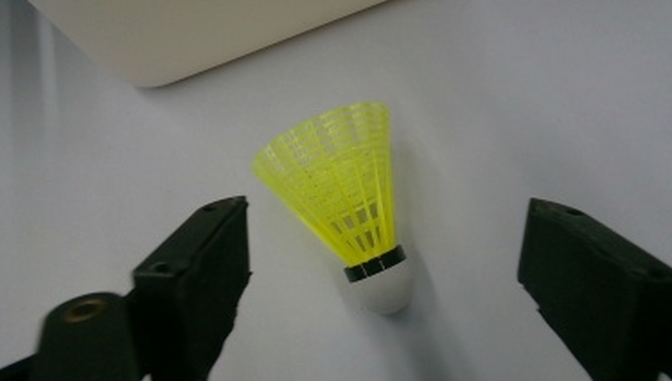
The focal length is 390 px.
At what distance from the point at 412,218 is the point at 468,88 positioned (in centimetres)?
8.1

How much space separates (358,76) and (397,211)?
0.279ft

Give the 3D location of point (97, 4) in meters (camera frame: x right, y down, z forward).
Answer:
(-0.107, -0.083, 0.176)

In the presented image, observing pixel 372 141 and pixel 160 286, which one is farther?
pixel 372 141

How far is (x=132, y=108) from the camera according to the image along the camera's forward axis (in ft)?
0.775

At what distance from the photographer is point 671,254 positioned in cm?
16.3

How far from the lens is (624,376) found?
6.9 cm

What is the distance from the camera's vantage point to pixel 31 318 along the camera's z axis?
19.2 cm

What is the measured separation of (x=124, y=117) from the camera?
234 mm

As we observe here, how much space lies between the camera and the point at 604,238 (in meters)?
0.076

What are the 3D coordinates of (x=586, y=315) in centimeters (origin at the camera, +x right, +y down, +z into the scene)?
(5.0, 2.5, 7.6)

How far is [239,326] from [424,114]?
0.460 ft

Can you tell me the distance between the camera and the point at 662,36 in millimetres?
208

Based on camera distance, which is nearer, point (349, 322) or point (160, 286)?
point (160, 286)

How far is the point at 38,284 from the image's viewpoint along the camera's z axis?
0.199 meters

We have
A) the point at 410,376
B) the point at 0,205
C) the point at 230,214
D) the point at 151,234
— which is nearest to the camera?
the point at 230,214

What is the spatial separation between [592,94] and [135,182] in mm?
248

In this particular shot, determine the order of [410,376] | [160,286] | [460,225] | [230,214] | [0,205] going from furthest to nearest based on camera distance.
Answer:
[0,205] > [460,225] > [410,376] > [230,214] > [160,286]

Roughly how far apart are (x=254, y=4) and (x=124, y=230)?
0.135 metres

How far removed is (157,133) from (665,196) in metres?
0.261

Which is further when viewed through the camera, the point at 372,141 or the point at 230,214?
the point at 372,141

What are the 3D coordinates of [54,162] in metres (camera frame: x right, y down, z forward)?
(-0.163, -0.016, 0.228)

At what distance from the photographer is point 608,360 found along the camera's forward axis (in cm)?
7.1
